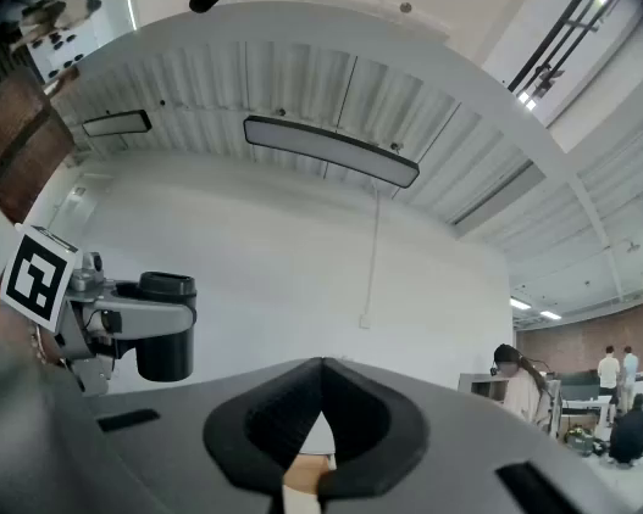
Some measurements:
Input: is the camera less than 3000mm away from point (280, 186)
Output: Yes.
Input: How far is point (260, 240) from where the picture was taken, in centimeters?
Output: 139cm.
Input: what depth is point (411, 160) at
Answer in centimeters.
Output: 136cm.
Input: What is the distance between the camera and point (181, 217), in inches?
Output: 54in.
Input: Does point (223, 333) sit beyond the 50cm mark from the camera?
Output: Yes.
